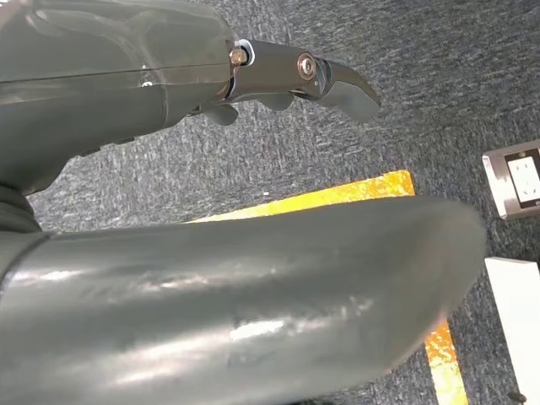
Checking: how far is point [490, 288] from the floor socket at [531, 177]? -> 19.2 centimetres.
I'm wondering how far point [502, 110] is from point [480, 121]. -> 3.8 centimetres.
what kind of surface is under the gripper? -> Dark grey carpet.
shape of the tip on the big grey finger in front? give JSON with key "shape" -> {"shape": "rounded"}
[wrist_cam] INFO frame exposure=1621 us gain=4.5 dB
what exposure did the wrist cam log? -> The logged exposure was 1621 us.
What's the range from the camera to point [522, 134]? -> 59.1 centimetres.
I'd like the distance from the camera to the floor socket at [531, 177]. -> 57.3 centimetres.
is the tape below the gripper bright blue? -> No, it's yellow-orange.
